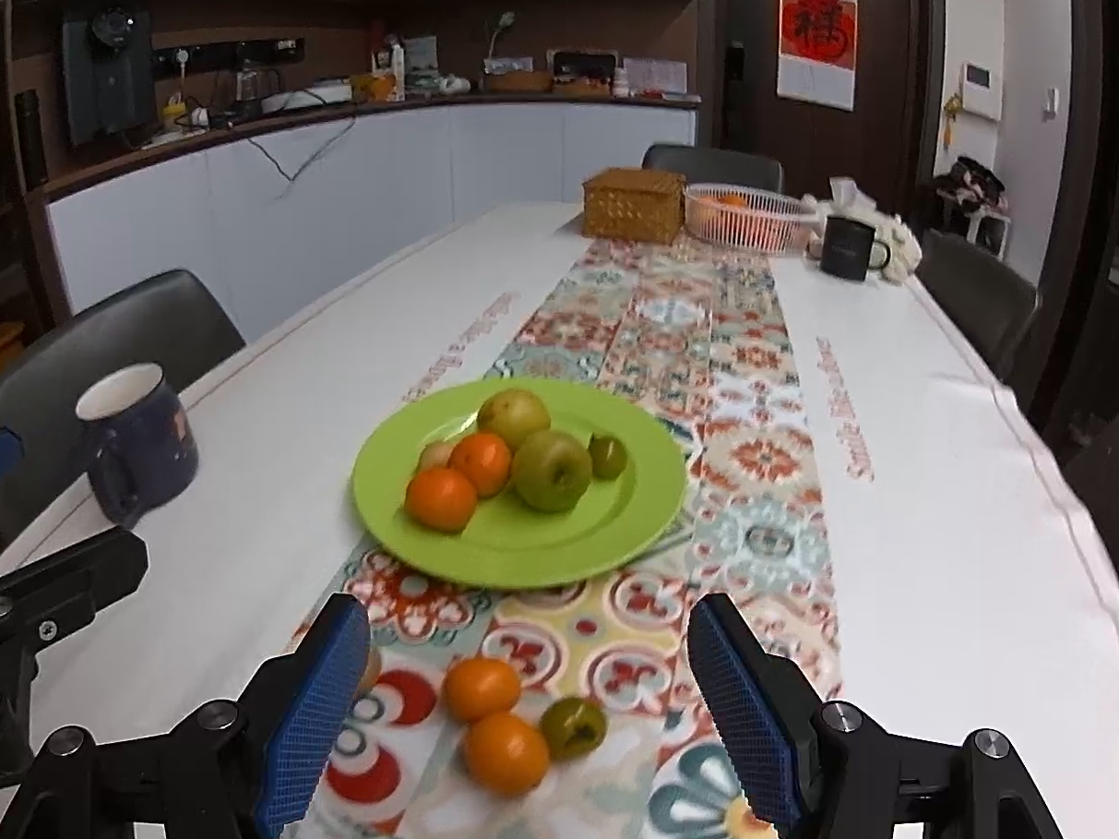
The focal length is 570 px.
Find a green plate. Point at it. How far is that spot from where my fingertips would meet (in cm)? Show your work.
Where the fingertips would meet: at (533, 604), depth ≈ 12.9 cm
Green plate: at (512, 546), depth ≈ 33.0 cm
Forward = object depth − fingertip depth = 33.0 − 12.9 = 20.1 cm
Right of the fingertips ≈ -1.1 cm
Down from the fingertips ≈ 2.2 cm
Straight-line distance = √(forward² + right² + down²) = √(20.1² + (-1.1)² + 2.2²) = 20.2 cm
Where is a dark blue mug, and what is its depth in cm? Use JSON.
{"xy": [138, 438], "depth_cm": 33.4}
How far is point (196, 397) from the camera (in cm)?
49.9
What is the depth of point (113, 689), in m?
0.237
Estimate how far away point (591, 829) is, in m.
0.199
